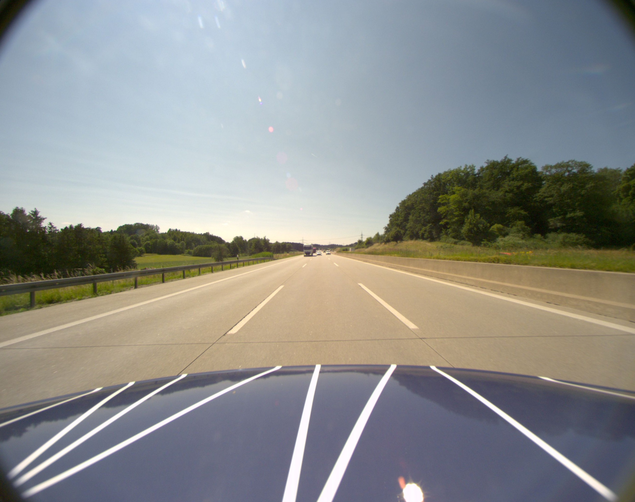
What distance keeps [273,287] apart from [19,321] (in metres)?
7.38

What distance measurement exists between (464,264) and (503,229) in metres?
75.5

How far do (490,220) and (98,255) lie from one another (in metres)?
128

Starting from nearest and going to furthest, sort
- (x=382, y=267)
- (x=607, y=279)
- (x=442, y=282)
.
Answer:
(x=607, y=279)
(x=442, y=282)
(x=382, y=267)

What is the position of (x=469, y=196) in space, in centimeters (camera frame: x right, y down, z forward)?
(4883, -1845, 7244)

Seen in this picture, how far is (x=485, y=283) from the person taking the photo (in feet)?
26.4

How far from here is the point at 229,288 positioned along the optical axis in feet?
34.4

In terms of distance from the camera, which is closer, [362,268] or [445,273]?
[445,273]

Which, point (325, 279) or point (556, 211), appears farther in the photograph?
point (556, 211)

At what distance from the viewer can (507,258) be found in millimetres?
8807

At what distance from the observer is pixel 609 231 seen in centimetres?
5553

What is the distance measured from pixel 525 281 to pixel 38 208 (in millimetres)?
93424

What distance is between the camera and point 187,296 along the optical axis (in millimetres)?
8846

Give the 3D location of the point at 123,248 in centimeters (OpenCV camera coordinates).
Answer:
(-6798, -163, 7769)

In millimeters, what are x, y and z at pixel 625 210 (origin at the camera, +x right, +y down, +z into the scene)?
(81465, -11439, 59187)

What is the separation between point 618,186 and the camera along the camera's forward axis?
69.6 m

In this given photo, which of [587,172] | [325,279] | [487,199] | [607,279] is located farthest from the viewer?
[487,199]

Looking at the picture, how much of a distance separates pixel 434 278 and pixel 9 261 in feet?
278

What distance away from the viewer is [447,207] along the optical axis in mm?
77287

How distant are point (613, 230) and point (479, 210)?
28906mm

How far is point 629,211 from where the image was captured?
58.9 m

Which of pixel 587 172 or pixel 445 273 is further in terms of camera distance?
pixel 587 172

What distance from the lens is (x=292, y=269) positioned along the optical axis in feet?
68.9
